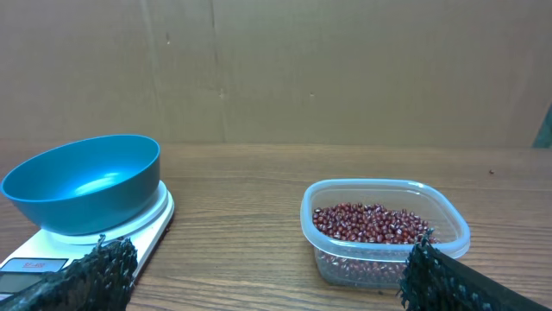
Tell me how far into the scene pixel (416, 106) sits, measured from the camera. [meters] 0.578 meters
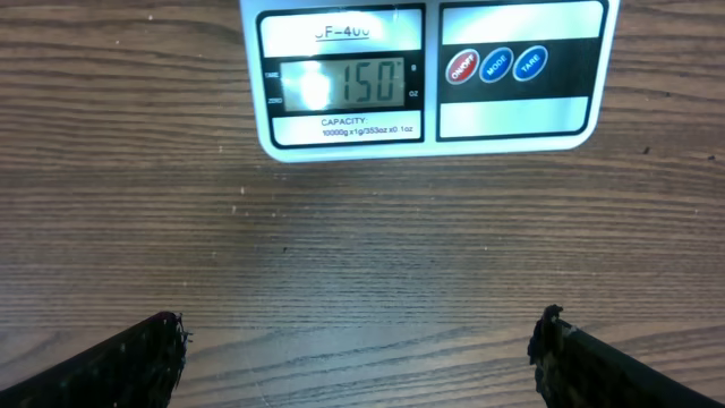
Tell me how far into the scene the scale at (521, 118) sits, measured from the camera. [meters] 0.163 meters
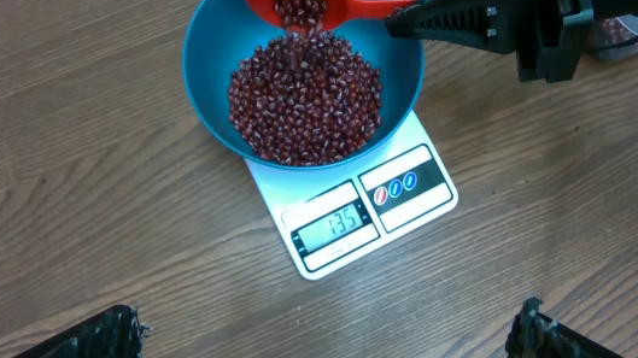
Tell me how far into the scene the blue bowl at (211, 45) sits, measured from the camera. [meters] 0.304 meters
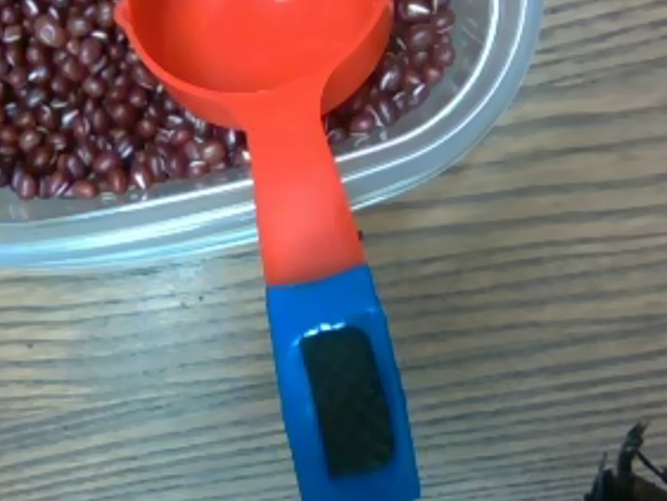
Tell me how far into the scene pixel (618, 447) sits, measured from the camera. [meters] 0.245 meters
